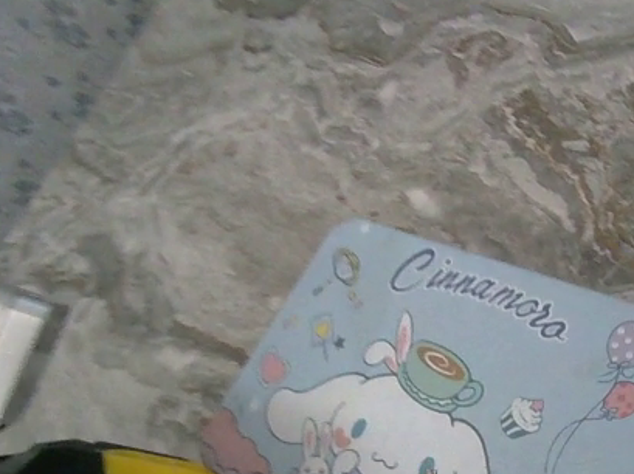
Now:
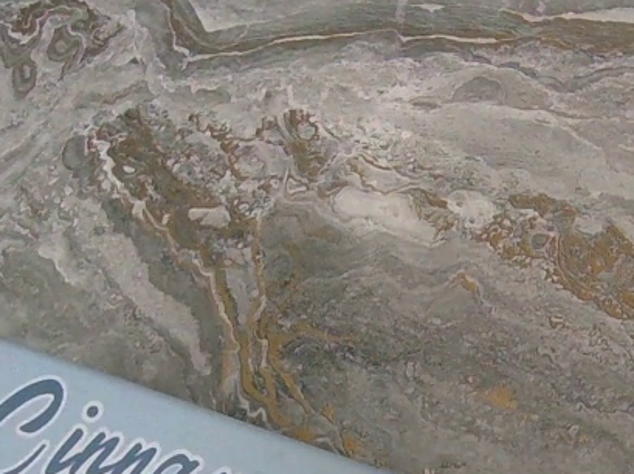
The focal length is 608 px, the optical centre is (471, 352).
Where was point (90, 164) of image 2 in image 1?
[501, 121]
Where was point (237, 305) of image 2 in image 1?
[593, 194]
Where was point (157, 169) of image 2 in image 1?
[542, 121]
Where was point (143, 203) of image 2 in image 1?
[533, 140]
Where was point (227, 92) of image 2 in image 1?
[588, 75]
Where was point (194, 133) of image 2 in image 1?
[566, 100]
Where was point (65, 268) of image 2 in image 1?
[485, 177]
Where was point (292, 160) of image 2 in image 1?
[631, 111]
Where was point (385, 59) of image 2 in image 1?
out of view
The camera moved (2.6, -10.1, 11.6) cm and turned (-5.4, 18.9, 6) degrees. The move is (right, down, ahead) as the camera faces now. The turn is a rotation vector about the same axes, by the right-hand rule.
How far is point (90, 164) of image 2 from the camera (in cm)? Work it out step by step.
In image 1: (501, 121)
Lens distortion: small
Without the rotation = (501, 121) rotated by (5.4, -18.9, -6) degrees = (262, 49)
Shift in x = 262 - 90 = 172 px
Pixels from centre = 262 - 471 = -209 px
Depth = (focal length · move right - pixels from centre · move ahead) / shift = (608 · 2.6 - (-209) · 11.6) / 172 = (1580.8 - (-2424.4)) / 172 = 4005.2 / 172 = 23.3 cm
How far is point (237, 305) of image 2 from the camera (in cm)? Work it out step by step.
In image 1: (593, 194)
Lens distortion: small
Without the rotation = (593, 194) rotated by (5.4, -18.9, -6) degrees = (370, 130)
Shift in y = 130 - 305 = -175 px
Pixels from centre = 130 - 352 = -222 px
Depth = (focal length · move down - pixels from centre · move ahead) / shift = (608 · (-10.1) - (-222) · 11.6) / (-175) = (-6140.8 - (-2575.2)) / (-175) = -3565.6 / (-175) = 20.4 cm
